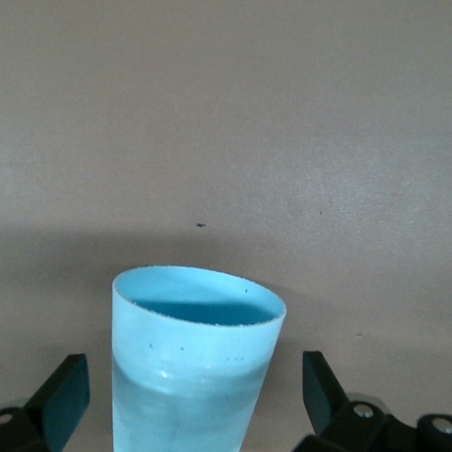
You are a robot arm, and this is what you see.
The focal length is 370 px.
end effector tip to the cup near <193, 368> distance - 36 millimetres.
